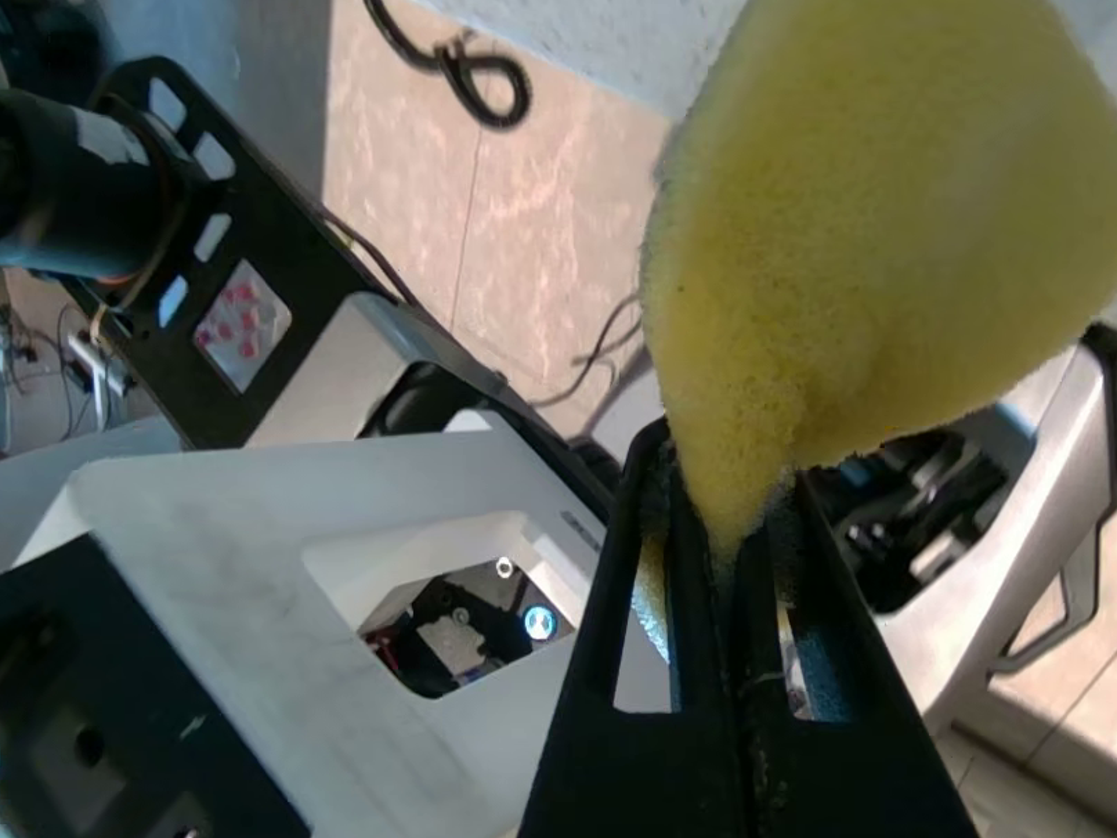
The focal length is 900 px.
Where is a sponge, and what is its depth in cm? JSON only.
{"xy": [882, 234], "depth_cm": 10.0}
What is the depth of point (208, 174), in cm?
49.6
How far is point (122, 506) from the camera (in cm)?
22.6
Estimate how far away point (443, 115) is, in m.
1.61
